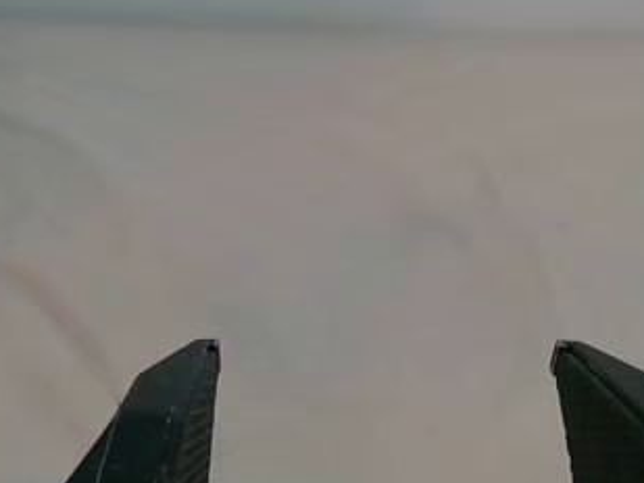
Q1. Could you check which is nearer to the camera, the point at column 315, row 419 or the point at column 15, row 240?
A1. In the depth comparison of the point at column 315, row 419 and the point at column 15, row 240, the closer one is the point at column 315, row 419.

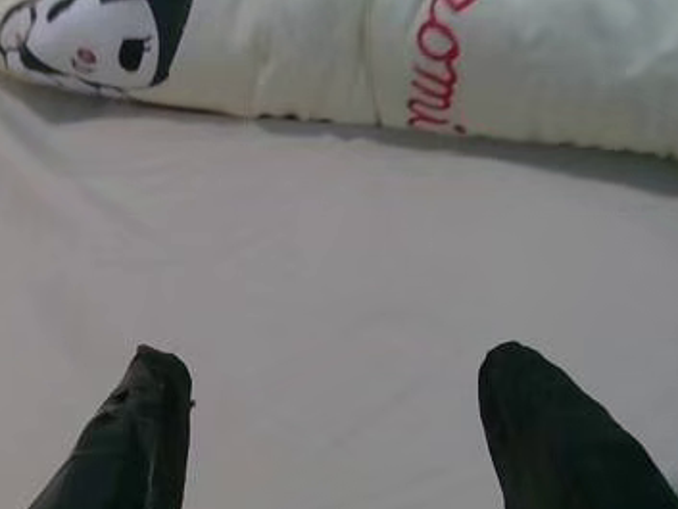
Q2. Could you check which is nearer to the camera, the point at column 239, row 108 or the point at column 486, row 239?
A2. In the depth comparison of the point at column 239, row 108 and the point at column 486, row 239, the closer one is the point at column 486, row 239.

